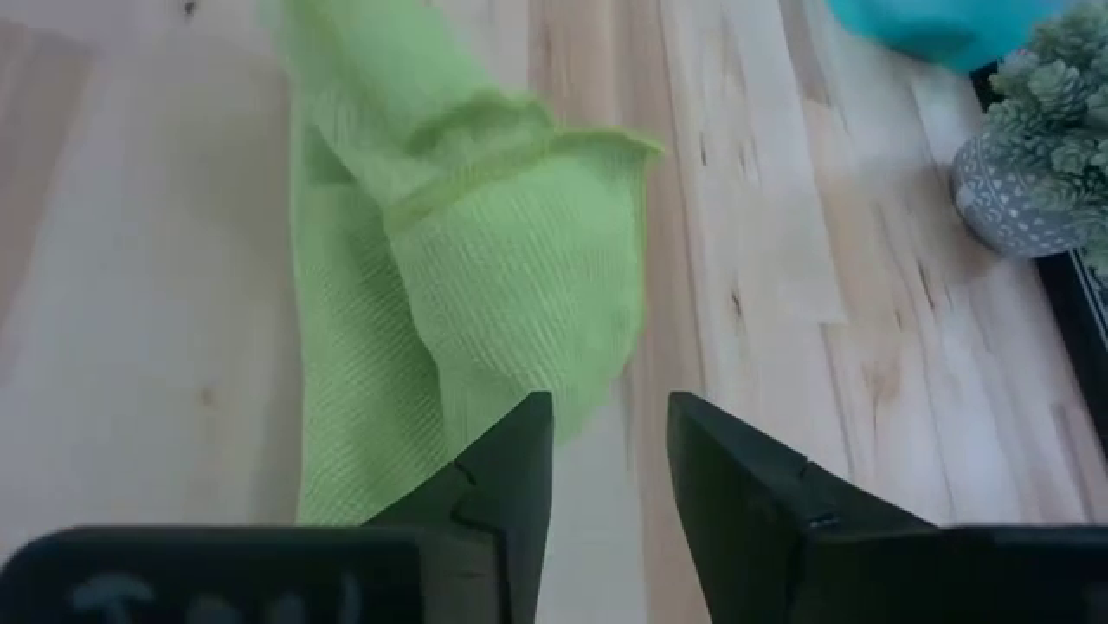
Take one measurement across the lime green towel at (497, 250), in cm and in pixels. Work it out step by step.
Actual size ≈ 9.3 cm
Opposite edges: (294, 262), (642, 243)
Size in pixels = √((642 - 294)² + (262 - 243)²) = 349 px
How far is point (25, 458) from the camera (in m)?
0.13
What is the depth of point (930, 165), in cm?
38.1
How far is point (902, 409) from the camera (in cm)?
28.0
